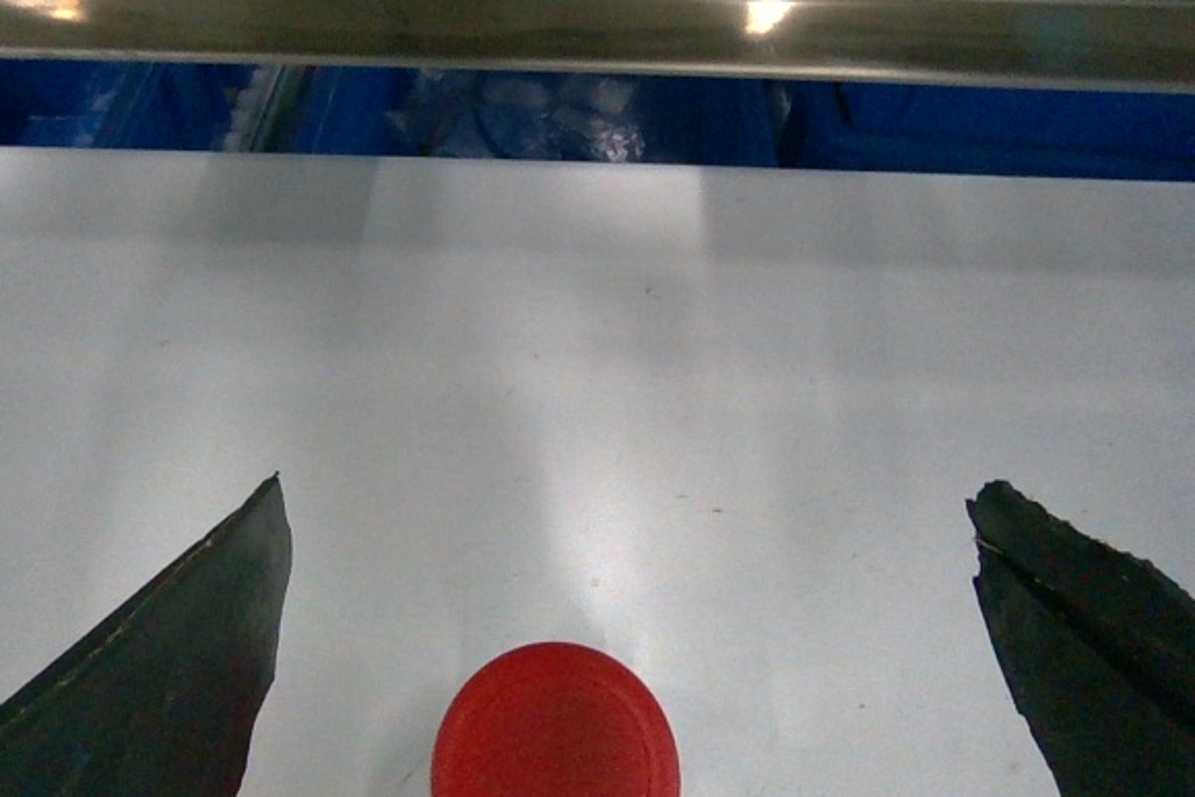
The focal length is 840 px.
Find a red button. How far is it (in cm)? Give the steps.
Location: (556, 736)
Edge pixels: (438, 732), (671, 732)
Span in pixels = 671 - 438 = 233 px
Real span ≈ 3.6 cm
Distance from the camera = focal length * real span / span in pixels = 840 * 3.6 / 233 = 13.0 cm
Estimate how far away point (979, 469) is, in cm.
22.8
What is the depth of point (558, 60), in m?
0.191
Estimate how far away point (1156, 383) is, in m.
0.241
